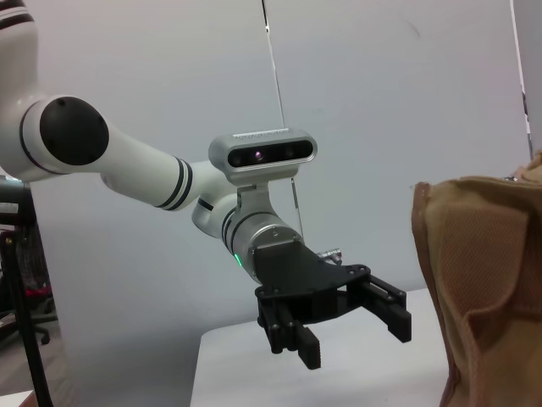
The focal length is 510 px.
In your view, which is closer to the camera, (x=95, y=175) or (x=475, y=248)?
(x=475, y=248)

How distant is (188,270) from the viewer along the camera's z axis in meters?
0.863

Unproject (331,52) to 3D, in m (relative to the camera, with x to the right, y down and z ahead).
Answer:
(0.090, -0.250, 0.848)

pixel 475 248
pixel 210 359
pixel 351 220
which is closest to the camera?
pixel 475 248

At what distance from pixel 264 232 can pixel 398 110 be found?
0.462 metres

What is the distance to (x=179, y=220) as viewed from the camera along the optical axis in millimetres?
851

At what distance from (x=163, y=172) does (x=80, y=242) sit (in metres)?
0.369

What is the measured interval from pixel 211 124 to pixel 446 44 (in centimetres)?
41.6

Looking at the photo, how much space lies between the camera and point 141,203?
84.3 centimetres

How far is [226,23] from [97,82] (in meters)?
0.224

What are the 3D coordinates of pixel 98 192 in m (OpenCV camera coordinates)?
(-0.289, -0.019, 0.838)

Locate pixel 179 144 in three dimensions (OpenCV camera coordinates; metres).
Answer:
(-0.157, -0.098, 0.833)

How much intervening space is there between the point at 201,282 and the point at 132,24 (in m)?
0.431

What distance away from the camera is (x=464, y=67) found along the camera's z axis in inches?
34.37

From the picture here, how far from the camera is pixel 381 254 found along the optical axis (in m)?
0.885

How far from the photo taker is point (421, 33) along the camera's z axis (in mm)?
861

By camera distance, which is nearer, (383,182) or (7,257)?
(383,182)

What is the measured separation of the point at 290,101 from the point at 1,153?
1.600ft

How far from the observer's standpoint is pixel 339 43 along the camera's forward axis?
84.8 centimetres

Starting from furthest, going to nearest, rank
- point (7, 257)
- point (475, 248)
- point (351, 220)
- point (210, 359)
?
point (7, 257) > point (351, 220) > point (210, 359) > point (475, 248)

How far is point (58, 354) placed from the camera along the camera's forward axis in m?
2.682

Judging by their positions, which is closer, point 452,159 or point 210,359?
point 210,359

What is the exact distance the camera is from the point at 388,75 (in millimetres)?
860
